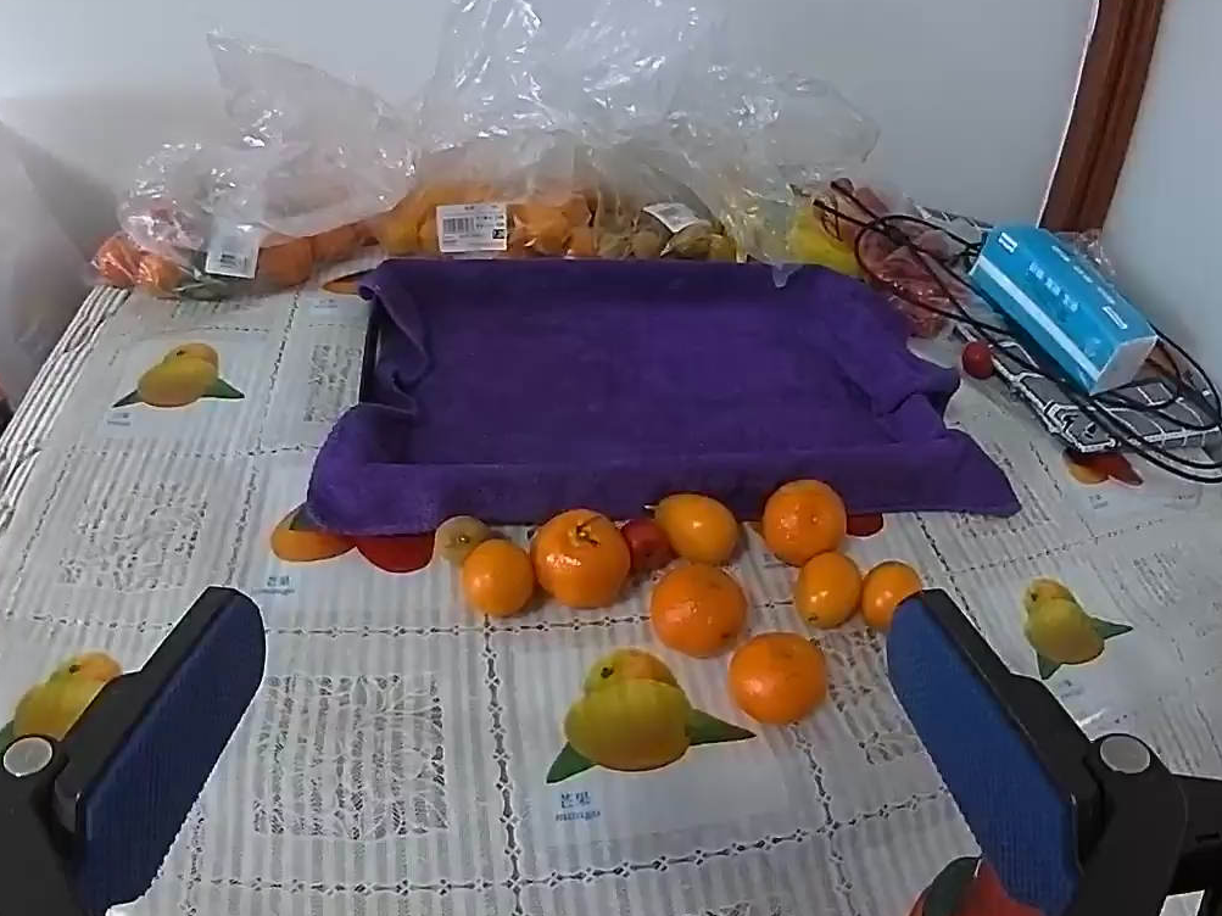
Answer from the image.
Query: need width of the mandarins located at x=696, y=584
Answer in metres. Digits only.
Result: 0.044
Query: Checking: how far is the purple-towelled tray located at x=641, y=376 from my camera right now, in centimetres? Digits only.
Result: 47.0
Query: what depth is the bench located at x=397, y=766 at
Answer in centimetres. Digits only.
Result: 25.7
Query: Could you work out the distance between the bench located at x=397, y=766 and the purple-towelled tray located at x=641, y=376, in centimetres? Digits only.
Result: 28.3
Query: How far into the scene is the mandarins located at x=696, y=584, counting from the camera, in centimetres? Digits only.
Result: 30.9
